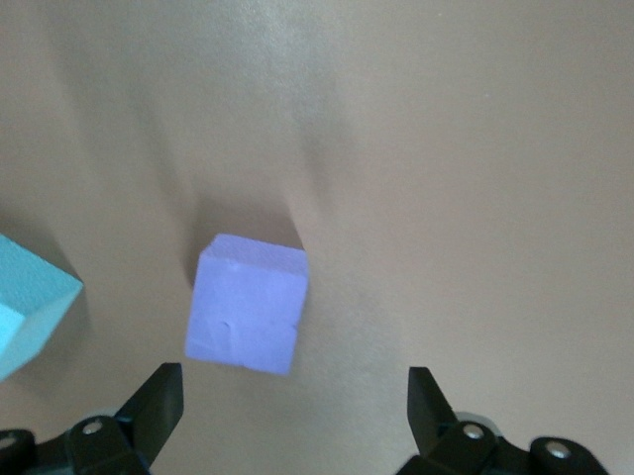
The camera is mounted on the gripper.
**Question:** Is the purple block at (252,282) at a distance of less than 3 cm from the tips of the gripper fingers?
**Answer:** no

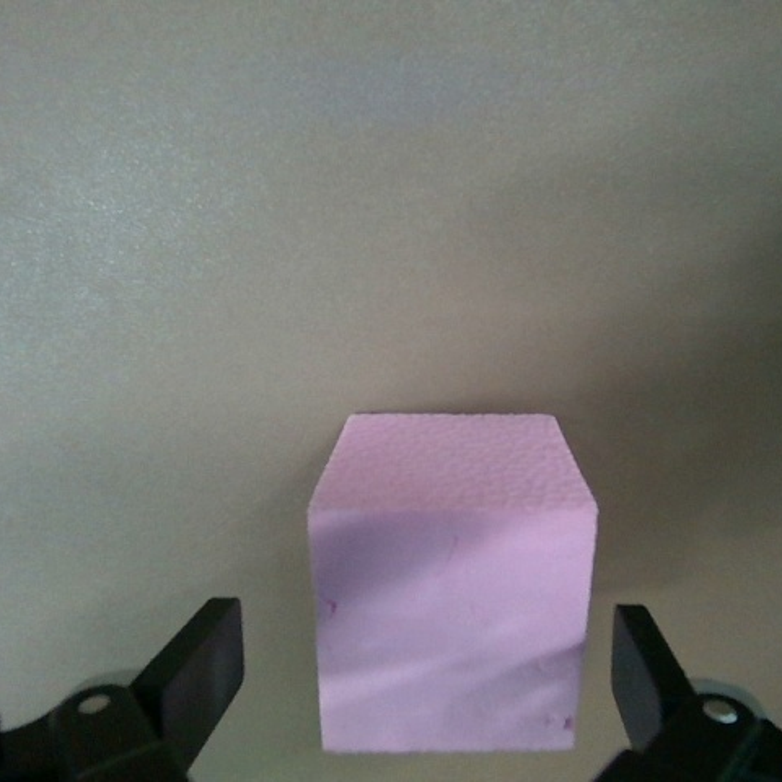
**Question:** Is the pink block at (453,522) at a distance of less than 7 cm from the tips of the gripper fingers?
**Answer:** yes

